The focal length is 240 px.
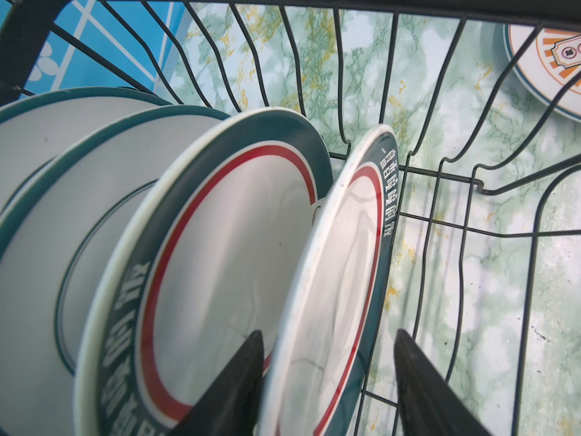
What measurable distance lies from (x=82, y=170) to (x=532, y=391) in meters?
0.304

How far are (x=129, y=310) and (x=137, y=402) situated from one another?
3.3 centimetres

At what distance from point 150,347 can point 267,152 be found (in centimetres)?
9.0

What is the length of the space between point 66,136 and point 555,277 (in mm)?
336

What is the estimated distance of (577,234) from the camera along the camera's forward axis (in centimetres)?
16.6

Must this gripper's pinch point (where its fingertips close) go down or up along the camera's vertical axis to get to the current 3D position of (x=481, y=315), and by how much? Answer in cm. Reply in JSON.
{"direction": "down", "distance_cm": 3.1}

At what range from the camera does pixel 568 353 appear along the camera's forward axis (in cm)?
16.2

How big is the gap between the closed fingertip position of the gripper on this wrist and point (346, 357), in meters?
0.084

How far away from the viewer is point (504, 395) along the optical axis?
6.83 inches

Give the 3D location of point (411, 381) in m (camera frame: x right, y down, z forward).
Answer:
(0.035, 0.044, 0.068)

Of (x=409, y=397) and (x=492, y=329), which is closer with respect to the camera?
(x=409, y=397)

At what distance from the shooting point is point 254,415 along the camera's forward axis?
0.088 m

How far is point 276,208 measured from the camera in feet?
0.510

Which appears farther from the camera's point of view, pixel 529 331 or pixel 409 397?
pixel 529 331

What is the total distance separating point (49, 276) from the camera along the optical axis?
0.361ft

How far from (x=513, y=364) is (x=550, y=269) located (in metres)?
0.077

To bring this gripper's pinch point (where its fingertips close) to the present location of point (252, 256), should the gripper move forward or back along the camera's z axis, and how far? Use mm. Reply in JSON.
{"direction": "forward", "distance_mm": 49}

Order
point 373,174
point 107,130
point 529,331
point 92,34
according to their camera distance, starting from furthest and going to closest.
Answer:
point 92,34, point 529,331, point 373,174, point 107,130

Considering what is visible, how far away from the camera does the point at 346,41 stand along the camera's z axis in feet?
0.828

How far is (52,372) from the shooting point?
11.9 centimetres

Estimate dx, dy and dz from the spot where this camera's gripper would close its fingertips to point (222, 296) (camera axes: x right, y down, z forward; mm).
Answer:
(-47, -9, 34)

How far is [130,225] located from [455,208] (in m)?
0.227

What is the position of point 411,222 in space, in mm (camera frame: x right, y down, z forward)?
(111, 4, 209)

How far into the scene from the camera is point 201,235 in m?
0.109

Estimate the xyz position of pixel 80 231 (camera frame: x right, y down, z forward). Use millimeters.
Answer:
(-84, 4, 115)

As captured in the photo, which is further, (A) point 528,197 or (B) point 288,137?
(A) point 528,197

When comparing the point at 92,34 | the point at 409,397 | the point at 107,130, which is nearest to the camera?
the point at 409,397
